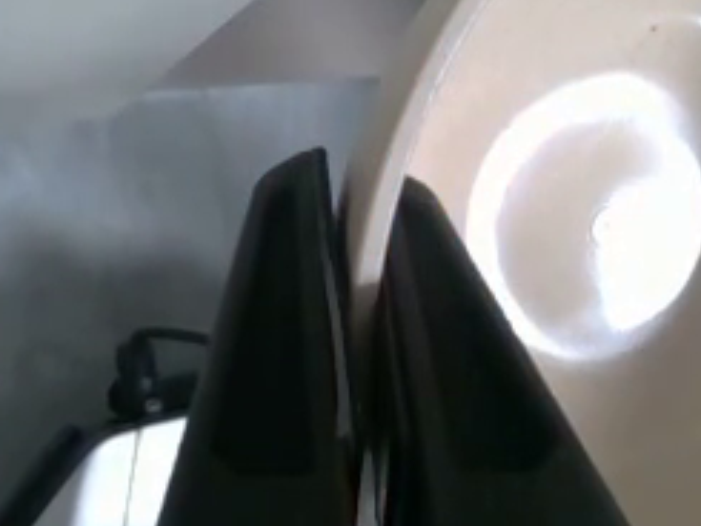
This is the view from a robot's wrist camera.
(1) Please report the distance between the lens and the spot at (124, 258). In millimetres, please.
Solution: The camera is 774 mm from the spot at (124, 258).
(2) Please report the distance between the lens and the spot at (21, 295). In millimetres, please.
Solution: The camera is 729 mm from the spot at (21, 295).
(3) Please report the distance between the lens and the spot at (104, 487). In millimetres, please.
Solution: The camera is 528 mm from the spot at (104, 487).
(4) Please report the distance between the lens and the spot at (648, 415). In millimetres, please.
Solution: The camera is 182 mm from the spot at (648, 415).
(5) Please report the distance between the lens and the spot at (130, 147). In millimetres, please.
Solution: The camera is 782 mm from the spot at (130, 147).
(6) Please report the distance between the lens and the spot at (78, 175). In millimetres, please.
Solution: The camera is 756 mm from the spot at (78, 175).
